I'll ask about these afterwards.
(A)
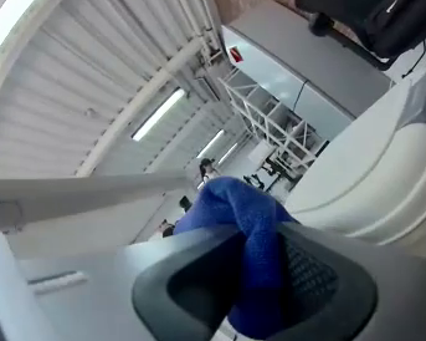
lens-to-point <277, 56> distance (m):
1.1
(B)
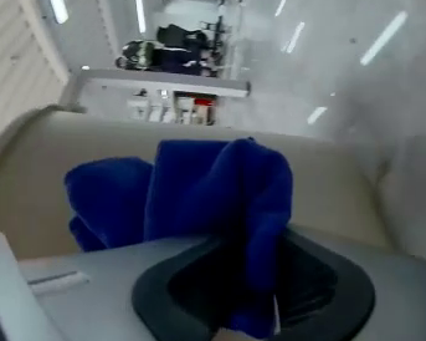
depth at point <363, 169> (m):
0.2
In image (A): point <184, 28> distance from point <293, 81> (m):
2.3
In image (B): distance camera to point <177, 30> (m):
2.7
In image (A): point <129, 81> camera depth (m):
2.6
